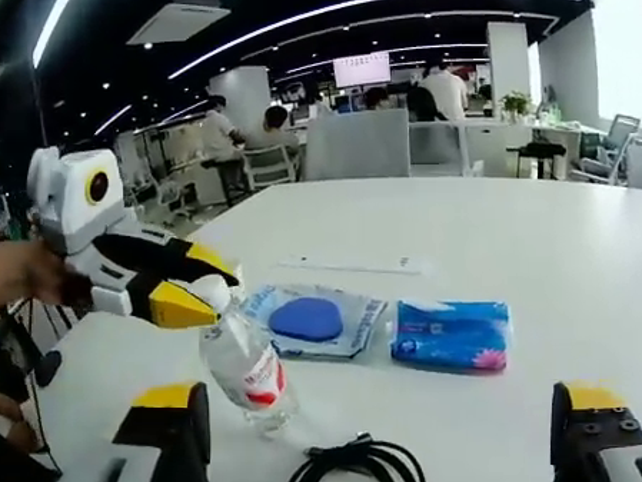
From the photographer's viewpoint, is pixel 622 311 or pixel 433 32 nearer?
pixel 622 311

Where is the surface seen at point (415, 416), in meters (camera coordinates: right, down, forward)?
(0.087, 0.175, 0.252)

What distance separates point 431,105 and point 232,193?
9.420ft

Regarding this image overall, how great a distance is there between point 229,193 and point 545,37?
5.847 metres

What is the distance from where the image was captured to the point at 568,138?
6.554 ft

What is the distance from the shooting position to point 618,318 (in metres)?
0.253

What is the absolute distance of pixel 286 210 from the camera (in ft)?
3.061

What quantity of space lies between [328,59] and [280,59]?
0.981m

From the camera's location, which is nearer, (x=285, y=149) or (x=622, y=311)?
(x=622, y=311)

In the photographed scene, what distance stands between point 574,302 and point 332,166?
107.4 cm

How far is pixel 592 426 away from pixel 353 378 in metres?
0.294

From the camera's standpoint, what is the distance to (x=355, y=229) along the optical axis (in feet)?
2.271

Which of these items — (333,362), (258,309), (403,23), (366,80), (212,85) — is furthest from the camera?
(212,85)

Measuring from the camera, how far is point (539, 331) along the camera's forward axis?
296 mm

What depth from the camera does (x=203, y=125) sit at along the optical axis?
3.256m

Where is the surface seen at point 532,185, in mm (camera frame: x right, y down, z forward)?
(655, -186, 773)

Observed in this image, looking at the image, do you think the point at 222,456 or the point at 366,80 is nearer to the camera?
the point at 222,456

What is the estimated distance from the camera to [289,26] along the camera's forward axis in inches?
162.55

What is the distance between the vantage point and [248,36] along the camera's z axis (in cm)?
379.1

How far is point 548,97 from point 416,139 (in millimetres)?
4197

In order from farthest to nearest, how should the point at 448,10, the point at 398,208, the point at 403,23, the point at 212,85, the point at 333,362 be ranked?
the point at 212,85, the point at 403,23, the point at 448,10, the point at 398,208, the point at 333,362

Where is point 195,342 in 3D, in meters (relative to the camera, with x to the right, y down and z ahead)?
(-0.205, 0.155, 0.432)

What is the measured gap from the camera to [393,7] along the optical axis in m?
3.631
